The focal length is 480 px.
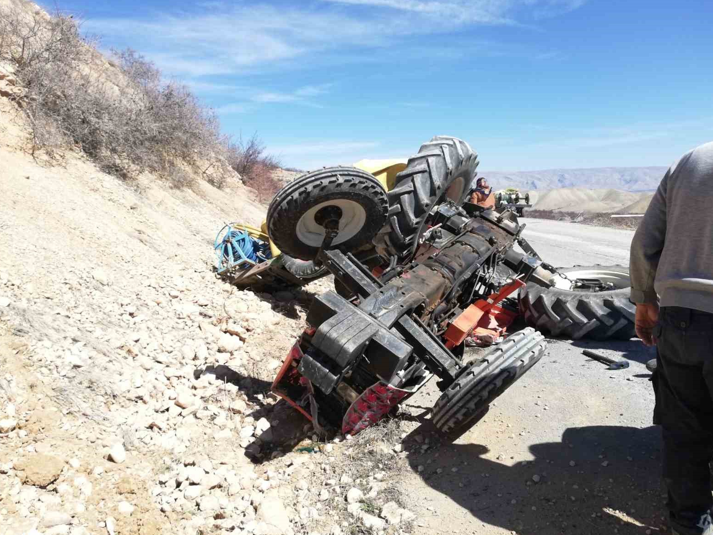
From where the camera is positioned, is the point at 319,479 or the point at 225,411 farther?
the point at 225,411

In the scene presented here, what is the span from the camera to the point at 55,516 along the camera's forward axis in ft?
7.51

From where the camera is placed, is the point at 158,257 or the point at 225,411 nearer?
the point at 225,411

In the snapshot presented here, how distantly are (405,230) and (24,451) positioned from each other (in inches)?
124

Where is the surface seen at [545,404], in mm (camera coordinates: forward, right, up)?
(3425, 1336, -967)

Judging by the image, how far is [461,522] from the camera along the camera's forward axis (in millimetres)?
2360

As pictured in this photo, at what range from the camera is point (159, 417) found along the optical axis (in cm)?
318

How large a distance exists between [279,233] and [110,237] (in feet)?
7.61

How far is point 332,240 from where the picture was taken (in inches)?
153

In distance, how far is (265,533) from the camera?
7.87 feet

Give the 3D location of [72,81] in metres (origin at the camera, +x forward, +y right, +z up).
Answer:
(7.26, -4.24, 2.78)

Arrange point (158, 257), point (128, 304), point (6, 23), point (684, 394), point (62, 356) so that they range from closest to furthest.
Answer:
point (684, 394) → point (62, 356) → point (128, 304) → point (158, 257) → point (6, 23)

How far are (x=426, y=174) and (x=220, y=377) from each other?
253 cm

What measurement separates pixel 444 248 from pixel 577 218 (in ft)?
64.3

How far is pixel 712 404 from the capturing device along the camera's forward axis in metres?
1.91

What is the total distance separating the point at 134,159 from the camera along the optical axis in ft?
24.6

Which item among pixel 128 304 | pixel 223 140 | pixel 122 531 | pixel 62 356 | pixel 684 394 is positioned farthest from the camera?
pixel 223 140

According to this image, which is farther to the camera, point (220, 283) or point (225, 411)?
point (220, 283)

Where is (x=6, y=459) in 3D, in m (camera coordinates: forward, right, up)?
(2.45, -1.76, -0.96)

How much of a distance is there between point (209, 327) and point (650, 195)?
113 feet

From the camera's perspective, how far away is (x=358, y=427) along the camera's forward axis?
9.78ft

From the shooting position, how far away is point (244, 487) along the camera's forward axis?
2.74 m

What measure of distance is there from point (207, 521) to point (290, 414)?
107 cm
